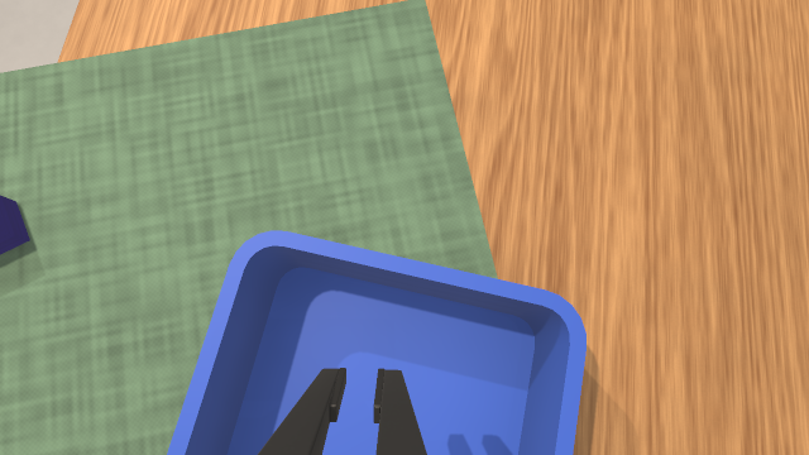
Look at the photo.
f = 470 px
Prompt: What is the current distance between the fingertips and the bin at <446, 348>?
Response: about 0.110 metres

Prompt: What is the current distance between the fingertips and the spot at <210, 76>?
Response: about 0.213 metres

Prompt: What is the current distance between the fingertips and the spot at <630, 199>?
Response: about 0.188 metres

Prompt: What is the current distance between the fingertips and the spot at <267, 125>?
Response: about 0.177 metres

